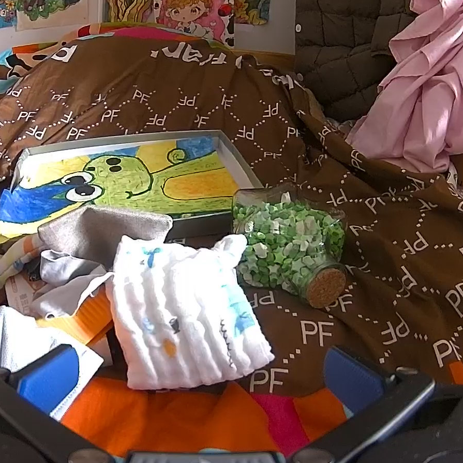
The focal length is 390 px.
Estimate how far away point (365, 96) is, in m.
0.710
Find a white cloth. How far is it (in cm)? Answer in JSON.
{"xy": [187, 329], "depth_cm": 28.7}
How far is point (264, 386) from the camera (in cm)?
31.0
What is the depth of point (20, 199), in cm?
52.4
